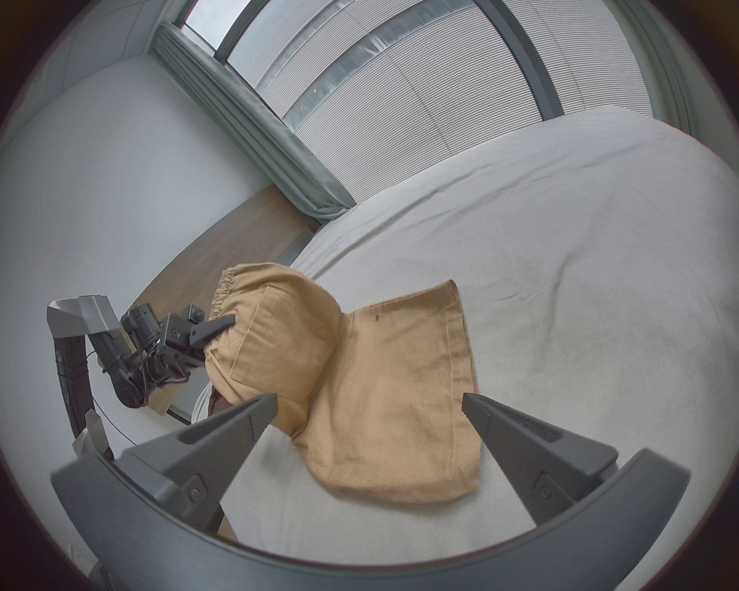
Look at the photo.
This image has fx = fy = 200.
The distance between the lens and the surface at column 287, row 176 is 44.2 inches.
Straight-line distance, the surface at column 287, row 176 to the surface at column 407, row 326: 51.9 inches.
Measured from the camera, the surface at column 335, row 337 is 12.5 inches away.
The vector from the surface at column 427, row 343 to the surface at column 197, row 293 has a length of 40.8 inches.
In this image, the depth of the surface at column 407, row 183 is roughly 34.8 inches.
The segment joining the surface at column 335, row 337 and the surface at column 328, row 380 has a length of 2.7 inches.
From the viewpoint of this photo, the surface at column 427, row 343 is 9.4 inches away.
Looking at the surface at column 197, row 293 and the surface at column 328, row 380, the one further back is the surface at column 197, row 293.
